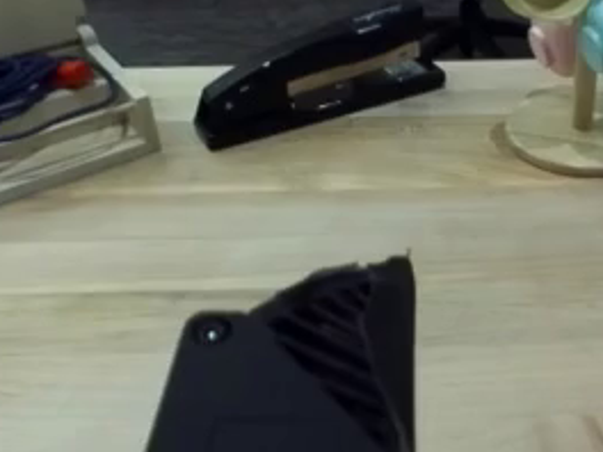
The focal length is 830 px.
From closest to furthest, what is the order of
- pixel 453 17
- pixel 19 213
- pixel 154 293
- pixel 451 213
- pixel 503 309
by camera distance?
pixel 503 309
pixel 154 293
pixel 451 213
pixel 19 213
pixel 453 17

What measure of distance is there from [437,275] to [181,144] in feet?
0.716

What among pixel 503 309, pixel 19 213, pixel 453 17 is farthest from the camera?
pixel 453 17

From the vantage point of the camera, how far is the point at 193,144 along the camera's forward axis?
22.66 inches

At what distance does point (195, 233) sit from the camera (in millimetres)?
495

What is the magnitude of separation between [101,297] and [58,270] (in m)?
0.039

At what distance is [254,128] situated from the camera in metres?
0.567

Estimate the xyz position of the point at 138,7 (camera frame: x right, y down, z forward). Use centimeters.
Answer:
(-56.4, -77.0, 303.3)

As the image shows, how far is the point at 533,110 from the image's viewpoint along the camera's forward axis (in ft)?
1.830

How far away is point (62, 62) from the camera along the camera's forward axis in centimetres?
56.6

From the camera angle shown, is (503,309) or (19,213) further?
(19,213)

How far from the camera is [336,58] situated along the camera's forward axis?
1.890ft

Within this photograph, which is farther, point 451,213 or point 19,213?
point 19,213

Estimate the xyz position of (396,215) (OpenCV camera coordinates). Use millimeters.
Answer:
(57, -6, 491)

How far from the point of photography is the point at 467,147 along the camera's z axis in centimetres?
54.4

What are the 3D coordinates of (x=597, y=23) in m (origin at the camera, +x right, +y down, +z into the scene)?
(0.166, -0.113, 0.447)

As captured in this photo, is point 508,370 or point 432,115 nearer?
point 508,370

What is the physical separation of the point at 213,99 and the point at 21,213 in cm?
13.6

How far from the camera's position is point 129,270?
1.552 ft

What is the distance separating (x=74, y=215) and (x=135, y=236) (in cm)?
4.7

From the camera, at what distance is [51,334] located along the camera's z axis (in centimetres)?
43.8

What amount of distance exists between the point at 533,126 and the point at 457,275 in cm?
15.4

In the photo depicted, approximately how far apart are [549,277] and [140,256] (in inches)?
8.91
